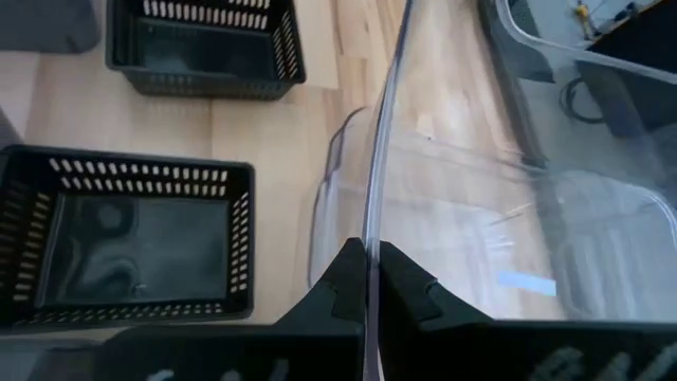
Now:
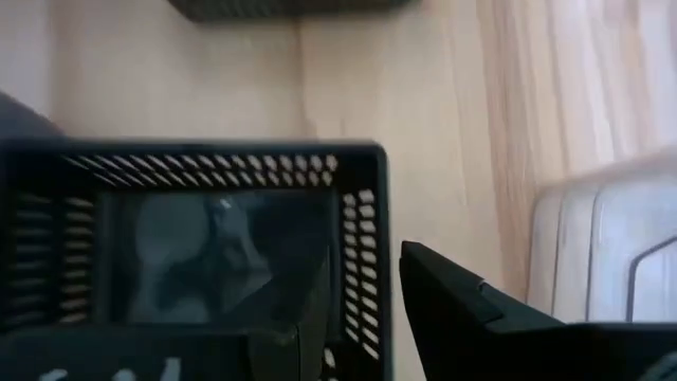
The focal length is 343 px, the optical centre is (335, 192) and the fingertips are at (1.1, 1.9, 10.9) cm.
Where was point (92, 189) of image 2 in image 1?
[56, 189]
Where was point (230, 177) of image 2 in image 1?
[156, 184]
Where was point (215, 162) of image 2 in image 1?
[150, 171]
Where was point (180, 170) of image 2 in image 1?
[124, 176]
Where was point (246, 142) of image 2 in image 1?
[173, 158]
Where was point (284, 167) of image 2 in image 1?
[193, 178]
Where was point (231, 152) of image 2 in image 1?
[162, 164]
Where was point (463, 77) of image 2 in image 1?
[314, 141]
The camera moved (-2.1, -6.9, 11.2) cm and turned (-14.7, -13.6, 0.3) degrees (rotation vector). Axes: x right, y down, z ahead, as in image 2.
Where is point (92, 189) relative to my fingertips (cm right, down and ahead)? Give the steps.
Match in image 1: (56, 189)
Lens distortion: small
Corrected for the turn = (56, 189) rotated by (14.7, 13.6, -0.3) degrees = (165, 107)
Disparity in y = 107 − 189 = -82 px
Pixels from centre = 107 − 192 = -85 px
Depth = (focal length × move down − pixels from centre × move ahead) / disparity = (343 × (-6.9) − (-85) × 11.2) / (-82) = (-2366.7 − (-952)) / (-82) = -1414.7 / (-82) = 17.3 cm
Right of the camera ≈ -12.4 cm
Down from the camera ≈ -0.1 cm
From the fingertips = (right, down, depth) − fingertips = (-12.4, -0.1, 17.3) − (1.1, 1.9, 10.9) = (-13.5, -2.0, 6.4) cm
Between the fingers? no
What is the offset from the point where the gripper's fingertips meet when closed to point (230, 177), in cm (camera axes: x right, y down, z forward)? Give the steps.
Match in image 1: (156, 184)
Lens distortion: small
Corrected for the turn = (156, 184) rotated by (14.7, 13.6, -0.3) degrees = (245, 99)
Disparity in y = 99 − 177 = -78 px
Pixels from centre = 99 − 192 = -93 px
Depth = (focal length × move down − pixels from centre × move ahead) / disparity = (343 × (-6.9) − (-93) × 11.2) / (-78) = (-2366.7 − (-1041.6)) / (-78) = -1325.1 / (-78) = 17.0 cm
Right of the camera = (x − centre x) × depth / focal length = (230 − 335) × 17.0 / 343 = -5.2 cm
Down from the camera = (y − centre y) × depth / focal length = (177 − 192) × 17.0 / 343 = -0.7 cm
From the fingertips = (right, down, depth) − fingertips = (-5.2, -0.7, 17.0) − (1.1, 1.9, 10.9) = (-6.3, -2.6, 6.1) cm
Between the fingers? no
